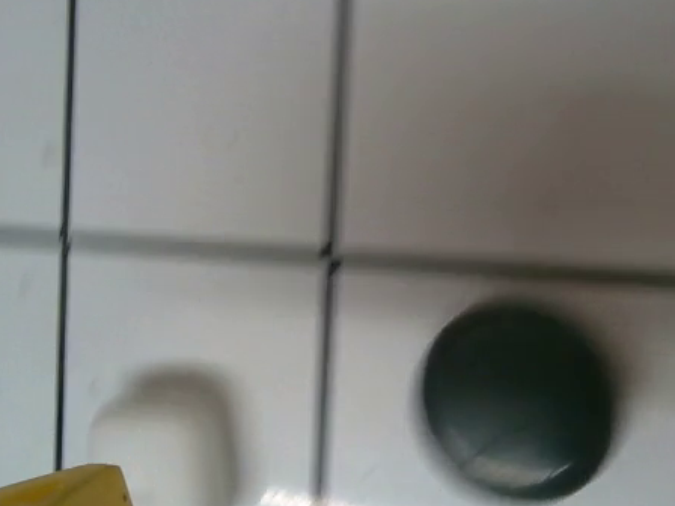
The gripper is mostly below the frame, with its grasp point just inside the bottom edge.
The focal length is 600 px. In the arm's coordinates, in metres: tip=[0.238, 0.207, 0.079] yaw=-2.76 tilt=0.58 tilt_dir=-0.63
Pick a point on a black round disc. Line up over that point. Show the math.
Black round disc: at (519, 387)
Where the gripper would land: (475, 418)
Error right in the image: about 0.011 m
Error up in the image: about 0.008 m
Image right, in the arm's axes = (cos(yaw), sin(yaw)) = (cos(-2.76), sin(-2.76)) = (-0.928, -0.372)
Image up, in the arm's axes = (-sin(yaw), cos(yaw)) = (0.372, -0.928)
Move = error right * image right + error up * image up = 0.011 * (-0.928, -0.372) + 0.008 * (0.372, -0.928) = (-0.007, -0.012) m
Goal = tip + move = (0.238, 0.207) + (-0.007, -0.012) = (0.231, 0.195) m
Distance to move = sqrt((-0.007)^2 + (-0.012)^2) = 0.014 m
Lined up before moving (within 0.02 m)? 0.014 < 0.02, so yes
